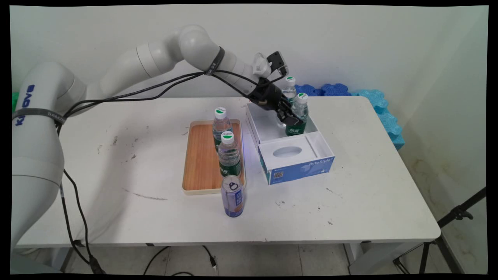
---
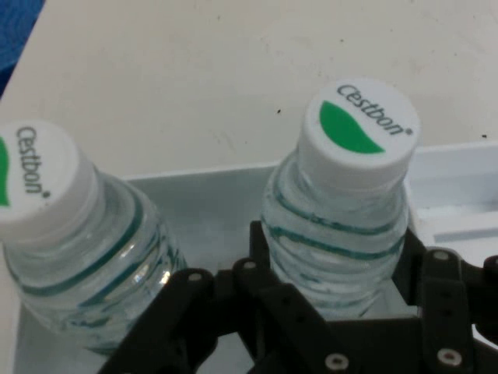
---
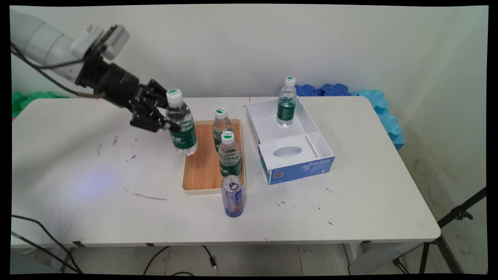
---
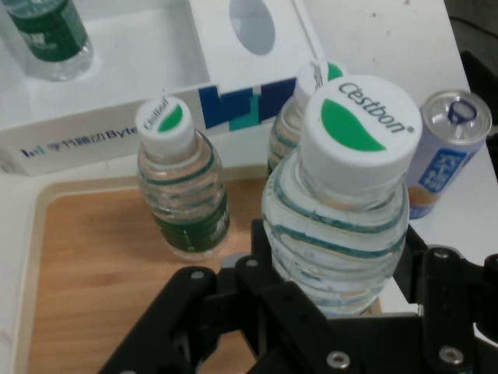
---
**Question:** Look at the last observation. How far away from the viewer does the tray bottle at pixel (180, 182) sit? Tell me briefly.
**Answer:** About 311 mm.

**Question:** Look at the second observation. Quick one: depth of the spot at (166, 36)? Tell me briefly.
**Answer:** It's about 423 mm away.

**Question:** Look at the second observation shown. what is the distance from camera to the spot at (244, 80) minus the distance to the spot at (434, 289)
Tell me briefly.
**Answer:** It's 274 mm deeper.

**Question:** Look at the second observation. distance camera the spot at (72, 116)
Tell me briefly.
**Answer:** 377 mm or so.

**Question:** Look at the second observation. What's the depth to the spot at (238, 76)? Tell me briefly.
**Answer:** I'd say 395 mm.

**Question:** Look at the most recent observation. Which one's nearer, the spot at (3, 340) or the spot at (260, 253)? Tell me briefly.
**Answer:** I'd say the spot at (260, 253).

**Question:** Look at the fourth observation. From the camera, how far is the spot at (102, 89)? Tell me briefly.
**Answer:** 526 mm, roughly.

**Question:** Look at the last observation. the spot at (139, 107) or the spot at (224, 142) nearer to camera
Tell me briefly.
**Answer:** It's the spot at (139, 107).

